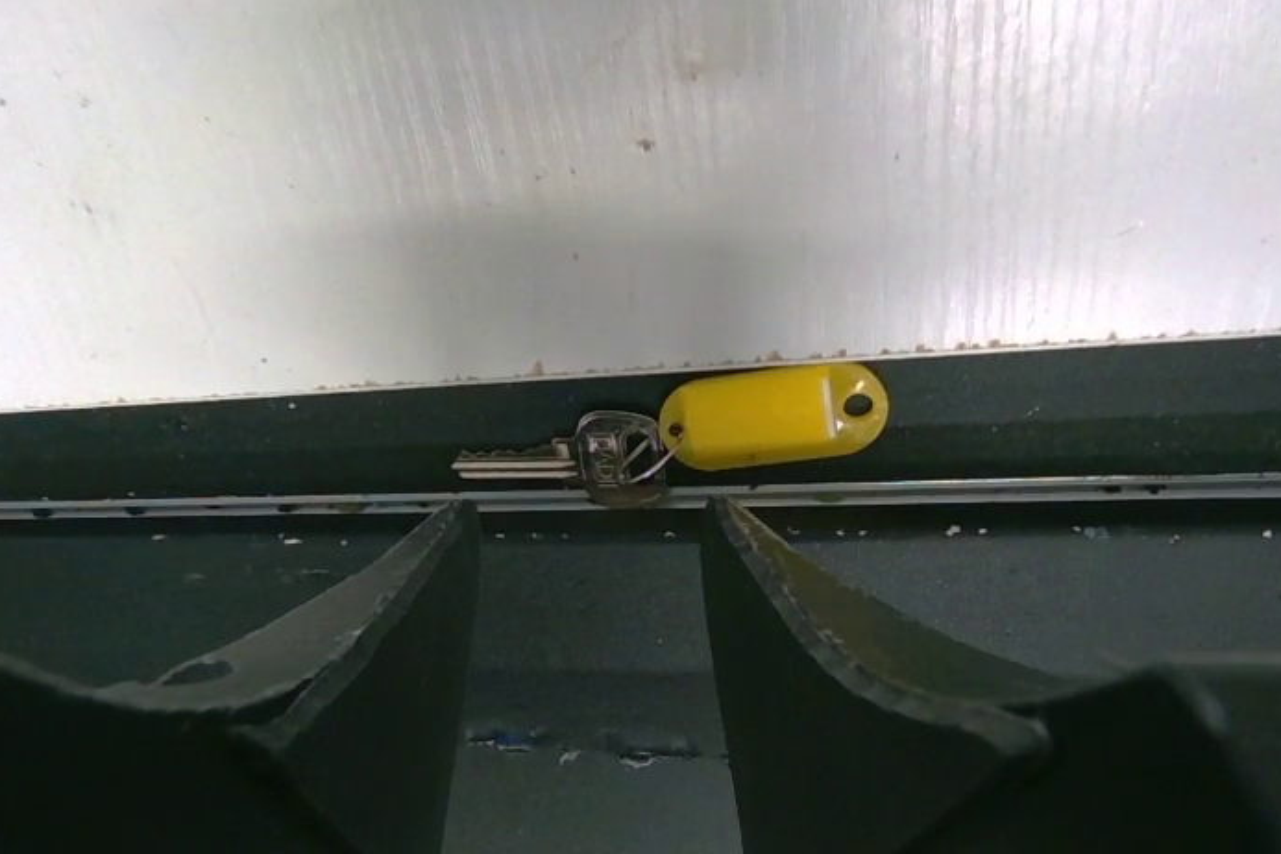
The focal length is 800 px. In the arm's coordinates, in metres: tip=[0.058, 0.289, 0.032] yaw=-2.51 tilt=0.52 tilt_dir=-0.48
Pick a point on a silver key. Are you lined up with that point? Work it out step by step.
Silver key: pixel (603, 457)
Going straight down, the gripper lands at: (615, 461)
Error right in the image: about -0.002 m
Error up in the image: about 0.000 m
Image right, in the arm's axes = (cos(yaw), sin(yaw)) = (cos(-2.51), sin(-2.51)) = (-0.807, -0.590)
Image up, in the arm's axes = (-sin(yaw), cos(yaw)) = (0.590, -0.807)
Move = error right * image right + error up * image up = -0.002 * (-0.807, -0.590) + 0.000 * (0.590, -0.807) = (0.002, 0.001) m
Target = tip + move = (0.058, 0.289) + (0.002, 0.001) = (0.060, 0.290) m
Length of the move = sqrt(0.002^2 + 0.001^2) = 0.002 m
Lined up (within 0.02 m)? 0.002 < 0.02, so yes
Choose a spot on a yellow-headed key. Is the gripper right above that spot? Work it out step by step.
Yellow-headed key: pixel (782, 414)
Going straight down, the gripper lands at: (615, 461)
Error right in the image: about 0.033 m
Error up in the image: about 0.015 m
Image right, in the arm's axes = (cos(yaw), sin(yaw)) = (cos(-2.51), sin(-2.51)) = (-0.807, -0.590)
Image up, in the arm's axes = (-sin(yaw), cos(yaw)) = (0.590, -0.807)
Move = error right * image right + error up * image up = 0.033 * (-0.807, -0.590) + 0.015 * (0.590, -0.807) = (-0.018, -0.032) m
Target = tip + move = (0.058, 0.289) + (-0.018, -0.032) = (0.040, 0.257) m
Length of the move = sqrt((-0.018)^2 + (-0.032)^2) = 0.037 m
Lined up (within 0.02 m)? 0.037 >= 0.02, so no
